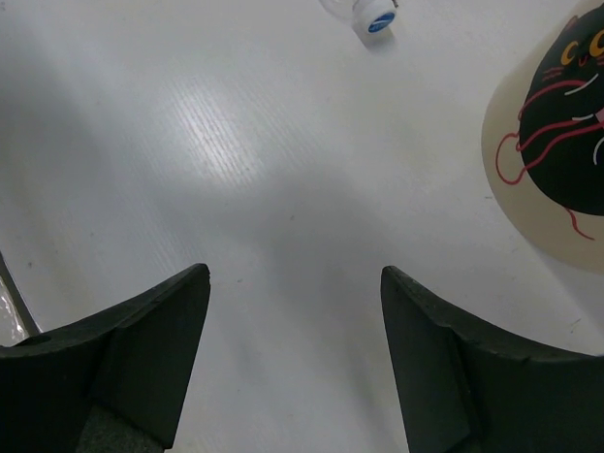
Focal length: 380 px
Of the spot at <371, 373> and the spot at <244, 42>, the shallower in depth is the spot at <371, 373>.
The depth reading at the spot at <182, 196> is 293 millimetres.
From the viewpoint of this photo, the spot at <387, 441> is 263 millimetres away.
